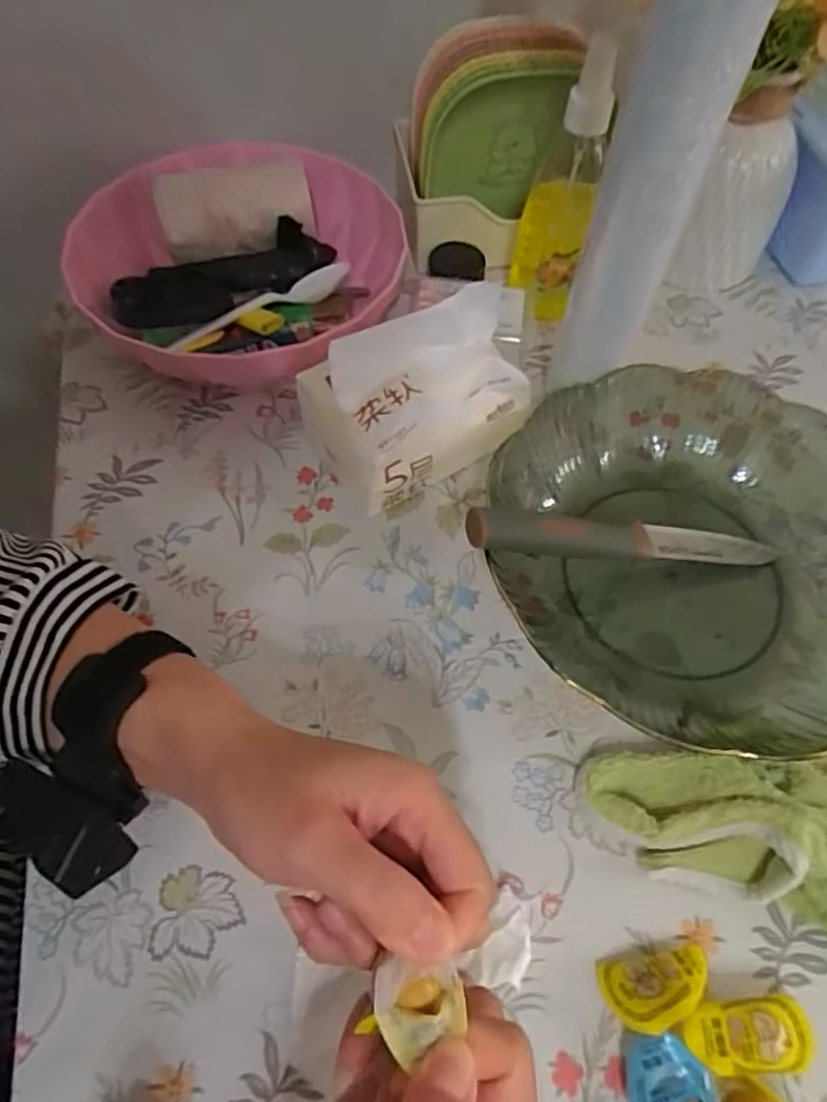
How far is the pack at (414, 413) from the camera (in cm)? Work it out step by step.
Endpoints: (298, 400), (501, 292)
Real size ≈ 14.4 cm
Size in the image = sqrt((501 - 298)^2 + (400 - 292)^2) = 230 px
Focal length ≈ 650 px
Depth = focal length * real size / size in the image = 650 * 14.4 / 230 = 40.7 cm
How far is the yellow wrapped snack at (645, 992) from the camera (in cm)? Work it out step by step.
Endpoints: (596, 981), (708, 981)
Real size ≈ 4.9 cm
Size in the image = 708 - 596 = 112 px
Depth = focal length * real size / size in the image = 650 * 4.9 / 112 = 28.4 cm
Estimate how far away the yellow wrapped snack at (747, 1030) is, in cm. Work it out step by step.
Endpoints: (682, 1039), (812, 1034)
Real size ≈ 5.7 cm
Size in the image = sqrt((812 - 682)^2 + (1039 - 1034)^2) = 130 px
Depth = focal length * real size / size in the image = 650 * 5.7 / 130 = 28.5 cm
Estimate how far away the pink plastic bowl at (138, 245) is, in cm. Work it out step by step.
Endpoints: (61, 264), (405, 264)
Real size ≈ 25.7 cm
Size in the image = 405 - 61 = 344 px
Depth = focal length * real size / size in the image = 650 * 25.7 / 344 = 48.6 cm
